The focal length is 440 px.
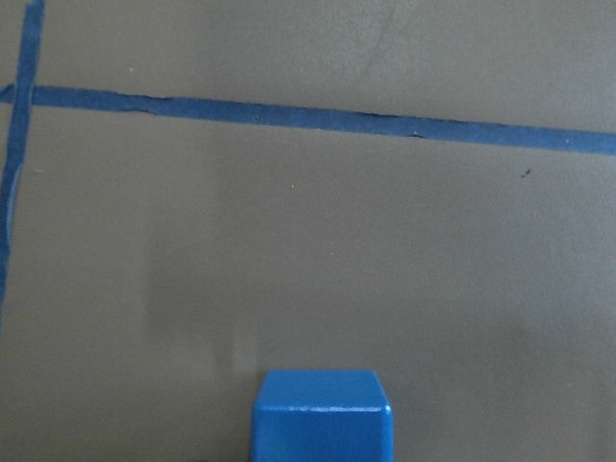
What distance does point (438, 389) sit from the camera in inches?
8.10

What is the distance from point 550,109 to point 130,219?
8.10 inches

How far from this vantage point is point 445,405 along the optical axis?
8.08 inches

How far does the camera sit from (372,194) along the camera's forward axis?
0.689ft

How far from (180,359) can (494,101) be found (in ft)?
0.628

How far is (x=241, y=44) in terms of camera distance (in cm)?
21.4

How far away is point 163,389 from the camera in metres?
0.207

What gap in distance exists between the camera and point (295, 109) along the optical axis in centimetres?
21.2

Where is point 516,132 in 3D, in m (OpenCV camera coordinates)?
(0.098, -0.046, 0.211)

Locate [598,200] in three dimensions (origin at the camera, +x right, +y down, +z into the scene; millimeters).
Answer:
(136, -14, 209)

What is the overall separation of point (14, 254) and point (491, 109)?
236 mm

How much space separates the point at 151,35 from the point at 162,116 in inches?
1.60

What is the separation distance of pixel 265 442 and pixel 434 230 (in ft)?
0.386

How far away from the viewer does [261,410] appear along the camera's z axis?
0.509 feet

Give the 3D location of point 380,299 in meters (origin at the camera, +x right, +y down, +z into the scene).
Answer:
(0.033, 0.033, 0.208)

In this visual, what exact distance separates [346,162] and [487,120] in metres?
0.070

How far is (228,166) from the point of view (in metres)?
0.211

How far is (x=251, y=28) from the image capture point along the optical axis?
0.703 ft
